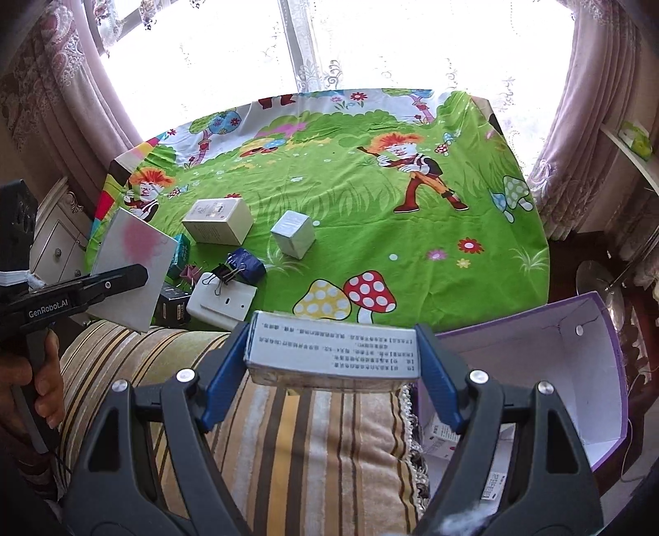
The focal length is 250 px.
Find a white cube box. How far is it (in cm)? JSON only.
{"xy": [293, 233], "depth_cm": 29.5}
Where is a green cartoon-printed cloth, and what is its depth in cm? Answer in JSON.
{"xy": [415, 196], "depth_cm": 37.1}
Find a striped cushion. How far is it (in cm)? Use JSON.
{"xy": [309, 462], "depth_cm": 11.6}
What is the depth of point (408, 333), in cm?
10.4
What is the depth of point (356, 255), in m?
0.316
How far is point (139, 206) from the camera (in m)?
0.465
